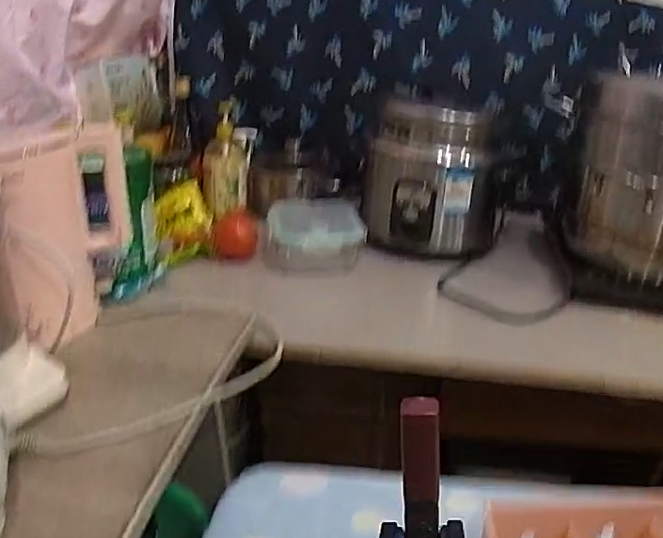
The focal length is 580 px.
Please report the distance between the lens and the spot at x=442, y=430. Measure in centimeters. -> 85.2 centimeters
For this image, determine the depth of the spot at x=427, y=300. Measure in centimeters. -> 84.2 centimeters
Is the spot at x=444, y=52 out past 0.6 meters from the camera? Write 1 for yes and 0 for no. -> 1
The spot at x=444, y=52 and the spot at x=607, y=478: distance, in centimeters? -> 93.4 centimeters
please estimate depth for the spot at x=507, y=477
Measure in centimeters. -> 111.3 centimeters
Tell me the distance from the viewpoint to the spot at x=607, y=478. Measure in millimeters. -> 1025 millimeters
